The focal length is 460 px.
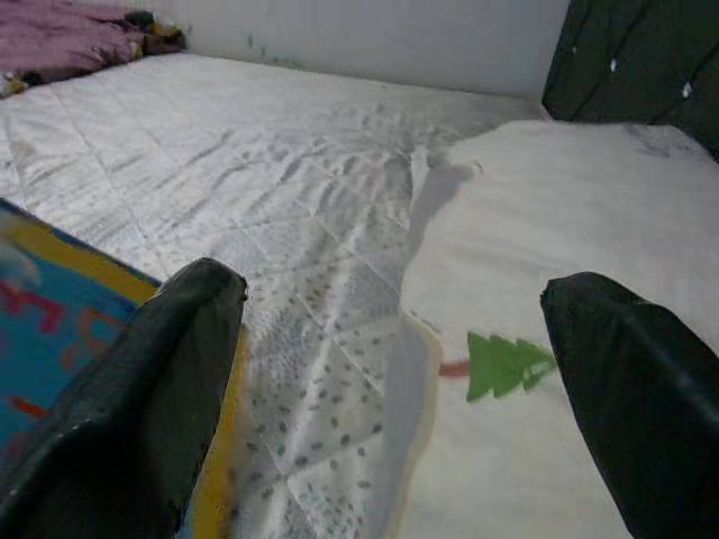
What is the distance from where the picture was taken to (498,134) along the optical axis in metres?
0.51

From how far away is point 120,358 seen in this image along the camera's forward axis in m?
0.06

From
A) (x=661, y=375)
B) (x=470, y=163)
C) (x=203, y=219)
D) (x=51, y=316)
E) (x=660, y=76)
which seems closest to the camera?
(x=661, y=375)

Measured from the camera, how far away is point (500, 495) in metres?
0.18

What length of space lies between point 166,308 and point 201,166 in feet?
2.19

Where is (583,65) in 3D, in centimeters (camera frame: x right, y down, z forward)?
(47.2, -42.0, 95.9)

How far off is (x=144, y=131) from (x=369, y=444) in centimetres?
69.9

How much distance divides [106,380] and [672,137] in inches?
22.56

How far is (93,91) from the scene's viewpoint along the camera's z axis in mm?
961

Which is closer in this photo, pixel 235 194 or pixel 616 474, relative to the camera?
pixel 616 474

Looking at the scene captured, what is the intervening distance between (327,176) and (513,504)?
0.59 metres

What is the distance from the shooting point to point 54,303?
0.24 meters

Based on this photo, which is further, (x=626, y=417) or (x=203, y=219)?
(x=203, y=219)

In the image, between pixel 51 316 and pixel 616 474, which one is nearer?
pixel 616 474

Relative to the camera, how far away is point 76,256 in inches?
10.40

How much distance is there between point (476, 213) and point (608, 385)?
25.7 cm

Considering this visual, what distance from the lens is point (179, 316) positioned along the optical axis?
7.1 centimetres

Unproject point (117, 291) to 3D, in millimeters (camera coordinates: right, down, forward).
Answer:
(-142, 15, 271)

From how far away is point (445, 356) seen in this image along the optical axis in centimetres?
24.1

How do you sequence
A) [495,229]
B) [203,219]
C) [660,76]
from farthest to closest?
[660,76]
[203,219]
[495,229]

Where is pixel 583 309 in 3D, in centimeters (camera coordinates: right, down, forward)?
(4.2, 0.8, 8.6)

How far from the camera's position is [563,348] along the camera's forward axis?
0.10 meters

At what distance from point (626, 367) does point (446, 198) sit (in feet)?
1.07
